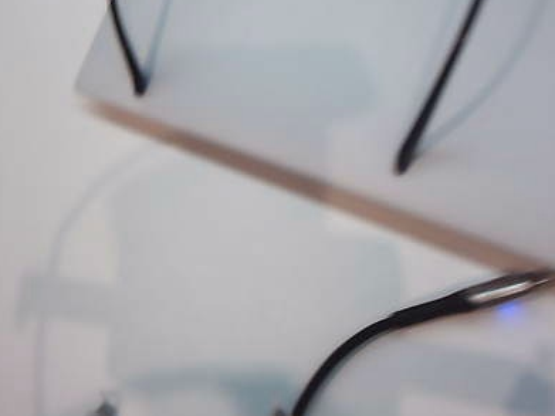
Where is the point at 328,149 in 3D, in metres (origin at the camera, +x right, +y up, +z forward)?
(0.019, 0.021, 0.237)

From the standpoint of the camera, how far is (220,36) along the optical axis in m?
0.262

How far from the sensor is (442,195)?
22.0 cm

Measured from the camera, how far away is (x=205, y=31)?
10.46 inches

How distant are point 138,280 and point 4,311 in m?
0.068

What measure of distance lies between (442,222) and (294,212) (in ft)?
0.184

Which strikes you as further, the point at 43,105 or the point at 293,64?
the point at 43,105

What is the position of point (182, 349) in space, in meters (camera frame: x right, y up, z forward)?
(-0.037, -0.054, 0.252)

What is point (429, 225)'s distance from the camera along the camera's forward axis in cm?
22.9

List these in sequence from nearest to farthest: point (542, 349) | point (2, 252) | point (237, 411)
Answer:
point (542, 349) → point (237, 411) → point (2, 252)

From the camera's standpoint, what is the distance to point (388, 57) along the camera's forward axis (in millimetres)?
236

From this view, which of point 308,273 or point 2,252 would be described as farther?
point 2,252

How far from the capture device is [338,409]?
0.228 meters

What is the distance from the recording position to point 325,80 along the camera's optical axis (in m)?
0.242

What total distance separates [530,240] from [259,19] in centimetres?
13.2

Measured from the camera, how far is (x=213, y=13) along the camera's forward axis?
0.872 feet

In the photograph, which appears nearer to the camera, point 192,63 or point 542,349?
point 542,349

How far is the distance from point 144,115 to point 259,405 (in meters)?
0.124

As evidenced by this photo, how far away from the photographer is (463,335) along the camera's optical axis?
0.719 feet

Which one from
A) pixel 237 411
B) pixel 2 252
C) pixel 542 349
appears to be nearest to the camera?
pixel 542 349

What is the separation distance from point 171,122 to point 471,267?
12.8 centimetres

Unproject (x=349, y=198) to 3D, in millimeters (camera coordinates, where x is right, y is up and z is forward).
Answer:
(27, 4, 240)

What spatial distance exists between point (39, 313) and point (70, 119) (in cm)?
8.7
